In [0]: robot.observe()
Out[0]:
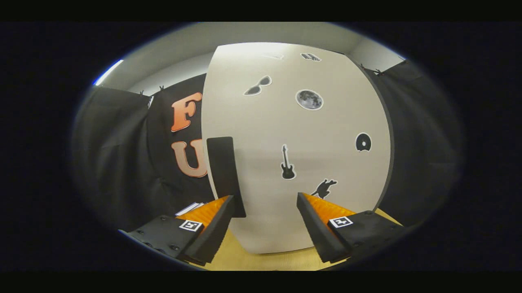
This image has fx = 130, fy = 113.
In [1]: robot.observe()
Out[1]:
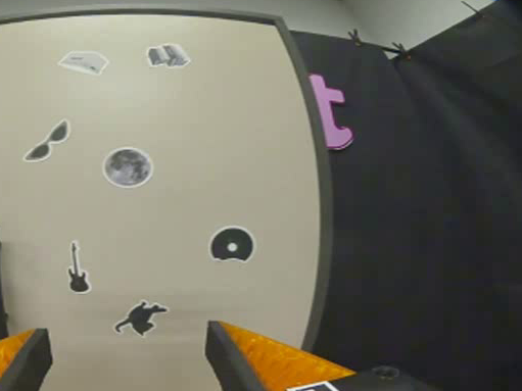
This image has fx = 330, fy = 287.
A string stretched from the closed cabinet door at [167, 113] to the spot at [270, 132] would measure 11.4 centimetres.
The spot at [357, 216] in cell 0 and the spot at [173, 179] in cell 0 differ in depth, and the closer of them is the spot at [357, 216] in cell 0.
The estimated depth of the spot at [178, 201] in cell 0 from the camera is 81.5 centimetres.
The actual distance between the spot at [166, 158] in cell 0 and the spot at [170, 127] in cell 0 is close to 26.3 centimetres.
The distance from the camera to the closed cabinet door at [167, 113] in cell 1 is 32.7 centimetres.
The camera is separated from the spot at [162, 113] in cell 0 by 78.8 centimetres.
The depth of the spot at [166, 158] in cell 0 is 80.4 centimetres.
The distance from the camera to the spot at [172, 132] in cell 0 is 78.6 centimetres.
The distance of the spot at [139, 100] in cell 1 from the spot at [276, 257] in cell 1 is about 23.7 centimetres.
